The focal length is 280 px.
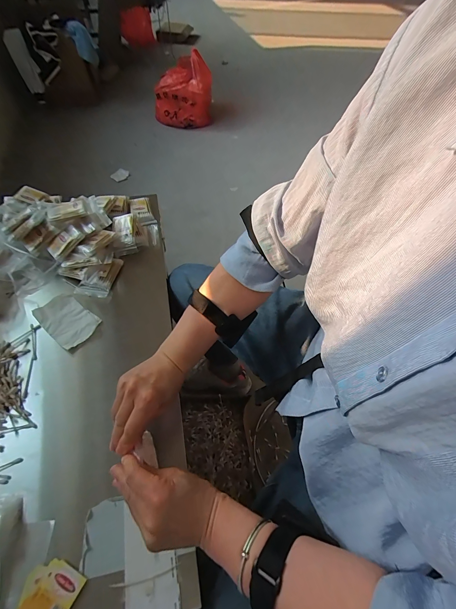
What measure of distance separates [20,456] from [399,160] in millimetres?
559

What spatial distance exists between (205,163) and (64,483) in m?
1.601

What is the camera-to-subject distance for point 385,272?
201mm

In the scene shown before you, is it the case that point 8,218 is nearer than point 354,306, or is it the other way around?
point 354,306

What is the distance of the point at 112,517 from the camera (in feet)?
1.207

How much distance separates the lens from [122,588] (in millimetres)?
331

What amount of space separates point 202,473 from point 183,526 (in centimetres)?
50.1

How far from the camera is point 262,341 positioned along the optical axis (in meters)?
0.479

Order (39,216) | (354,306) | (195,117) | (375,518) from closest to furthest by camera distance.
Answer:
(354,306)
(375,518)
(39,216)
(195,117)

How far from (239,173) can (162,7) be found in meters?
1.437

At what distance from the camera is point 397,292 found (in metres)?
0.183

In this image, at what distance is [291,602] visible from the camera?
0.752 ft

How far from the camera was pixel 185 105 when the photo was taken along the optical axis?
5.286 feet

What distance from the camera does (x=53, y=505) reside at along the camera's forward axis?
37.3 centimetres

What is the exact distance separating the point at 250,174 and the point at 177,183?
1.763ft

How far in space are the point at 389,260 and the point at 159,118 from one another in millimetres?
1997

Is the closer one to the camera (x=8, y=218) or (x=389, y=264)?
(x=389, y=264)

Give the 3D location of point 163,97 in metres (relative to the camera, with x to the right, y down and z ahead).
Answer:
(-0.376, -1.207, 1.616)

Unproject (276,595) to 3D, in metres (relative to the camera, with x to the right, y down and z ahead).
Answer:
(0.041, 0.244, 0.235)

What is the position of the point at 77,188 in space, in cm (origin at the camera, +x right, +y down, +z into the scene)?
(-81.6, -62.7, 150.7)

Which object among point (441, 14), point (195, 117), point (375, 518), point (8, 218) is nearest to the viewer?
point (441, 14)

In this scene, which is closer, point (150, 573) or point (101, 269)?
point (150, 573)

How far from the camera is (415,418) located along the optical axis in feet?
0.566
